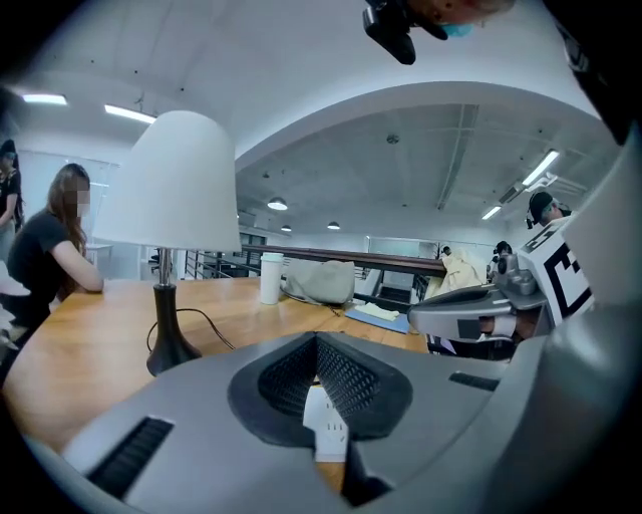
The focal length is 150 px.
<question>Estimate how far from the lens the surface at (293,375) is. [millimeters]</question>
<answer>about 72 mm</answer>
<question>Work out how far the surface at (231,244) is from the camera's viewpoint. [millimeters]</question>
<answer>about 178 mm</answer>
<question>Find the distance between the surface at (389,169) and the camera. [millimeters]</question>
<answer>about 3074 mm</answer>
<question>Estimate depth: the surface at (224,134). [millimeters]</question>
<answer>about 151 mm</answer>
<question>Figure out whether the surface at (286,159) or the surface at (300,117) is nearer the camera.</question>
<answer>the surface at (300,117)</answer>
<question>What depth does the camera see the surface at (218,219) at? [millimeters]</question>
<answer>about 153 mm</answer>
